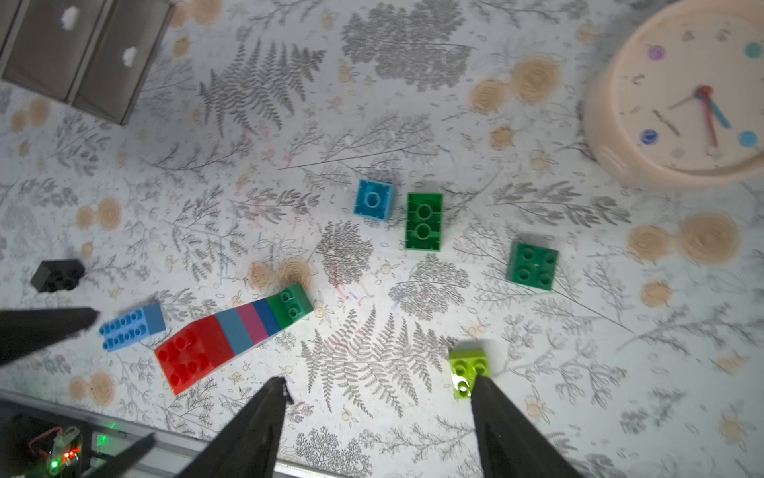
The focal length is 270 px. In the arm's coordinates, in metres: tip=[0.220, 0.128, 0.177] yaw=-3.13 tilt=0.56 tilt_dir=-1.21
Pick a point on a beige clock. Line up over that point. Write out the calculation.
Beige clock: pixel (675, 102)
Where the gripper would land: (415, 306)
Error right in the picture: about 0.190 m
Error up in the picture: about 0.152 m
Picture right, in the arm's axes = (cos(yaw), sin(yaw)) = (cos(-3.13), sin(-3.13)) = (-1.000, -0.012)
Picture up, in the arm's axes = (-sin(yaw), cos(yaw)) = (0.012, -1.000)
Move = error right * picture right + error up * picture up = 0.190 * (-1.000, -0.012) + 0.152 * (0.012, -1.000) = (-0.188, -0.154) m
Goal = tip + move = (0.220, 0.128) + (-0.188, -0.154) = (0.032, -0.026) m
Distance to move = sqrt((-0.188)^2 + (-0.154)^2) = 0.243 m
Lined up to begin with (within 0.02 m)? 0.243 >= 0.02, so no
